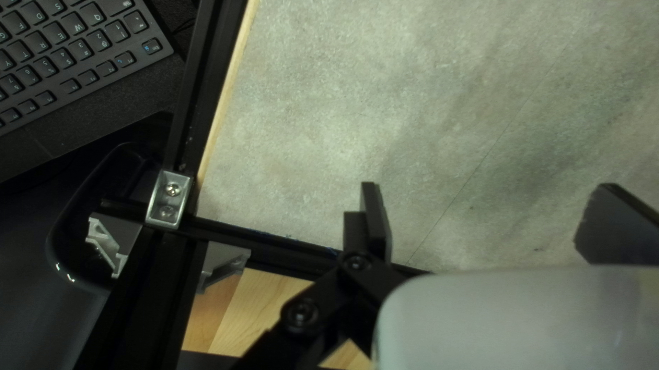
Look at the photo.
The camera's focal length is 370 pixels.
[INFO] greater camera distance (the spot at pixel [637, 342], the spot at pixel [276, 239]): the spot at pixel [276, 239]
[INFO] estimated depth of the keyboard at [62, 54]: 32.6 cm
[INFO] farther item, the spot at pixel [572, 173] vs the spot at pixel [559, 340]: the spot at pixel [572, 173]
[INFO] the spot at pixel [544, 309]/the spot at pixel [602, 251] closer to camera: the spot at pixel [544, 309]
